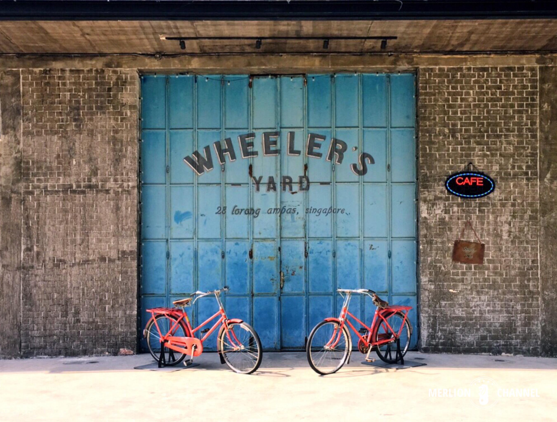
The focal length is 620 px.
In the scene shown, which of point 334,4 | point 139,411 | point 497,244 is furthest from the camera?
point 497,244

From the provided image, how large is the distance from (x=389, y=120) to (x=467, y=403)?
4.79 m

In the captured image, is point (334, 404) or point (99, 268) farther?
point (99, 268)

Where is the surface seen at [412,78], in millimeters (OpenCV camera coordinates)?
(2195, -2170, 10234)

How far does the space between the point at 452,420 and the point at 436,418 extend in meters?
0.16

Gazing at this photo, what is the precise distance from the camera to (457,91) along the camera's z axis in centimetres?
1003

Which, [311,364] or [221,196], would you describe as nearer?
[311,364]

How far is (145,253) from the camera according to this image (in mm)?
10133

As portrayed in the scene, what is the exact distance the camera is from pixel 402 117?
33.5 feet

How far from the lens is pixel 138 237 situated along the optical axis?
9.99m

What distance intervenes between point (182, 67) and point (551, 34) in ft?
18.5

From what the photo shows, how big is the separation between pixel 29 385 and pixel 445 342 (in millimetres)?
6145

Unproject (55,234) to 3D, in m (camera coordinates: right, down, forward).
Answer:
(-3.55, 0.38, 9.94)

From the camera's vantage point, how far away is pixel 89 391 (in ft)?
25.6

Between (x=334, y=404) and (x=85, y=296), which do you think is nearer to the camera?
(x=334, y=404)

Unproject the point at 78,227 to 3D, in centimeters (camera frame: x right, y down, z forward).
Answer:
(-319, 27, 995)

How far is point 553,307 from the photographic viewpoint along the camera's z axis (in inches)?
388

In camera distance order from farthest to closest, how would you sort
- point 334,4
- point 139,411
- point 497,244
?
point 497,244 > point 334,4 > point 139,411

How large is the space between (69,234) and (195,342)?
279 centimetres

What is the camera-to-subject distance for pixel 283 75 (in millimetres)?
10227

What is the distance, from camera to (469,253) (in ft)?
32.6

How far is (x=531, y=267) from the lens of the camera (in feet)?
32.5

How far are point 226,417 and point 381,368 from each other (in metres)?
2.99
